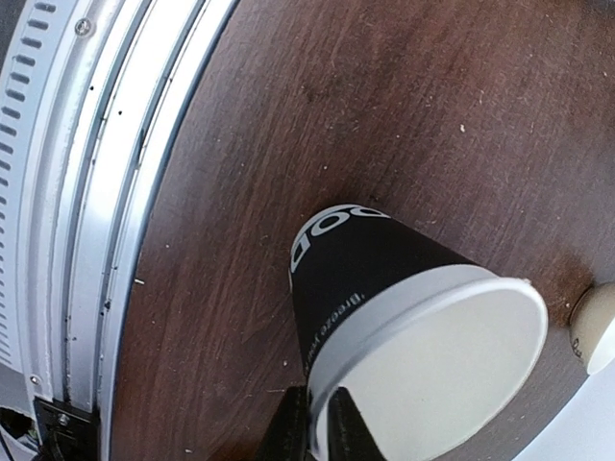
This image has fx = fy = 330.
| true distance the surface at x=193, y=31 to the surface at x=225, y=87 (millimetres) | 37 |
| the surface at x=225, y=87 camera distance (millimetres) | 157 |
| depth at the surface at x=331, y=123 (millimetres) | 174 |
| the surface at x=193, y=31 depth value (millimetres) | 142 |
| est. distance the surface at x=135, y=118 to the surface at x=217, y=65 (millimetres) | 53 |
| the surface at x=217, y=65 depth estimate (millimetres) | 152 |
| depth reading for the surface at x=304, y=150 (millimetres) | 177 |
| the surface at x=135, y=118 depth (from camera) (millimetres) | 151 |
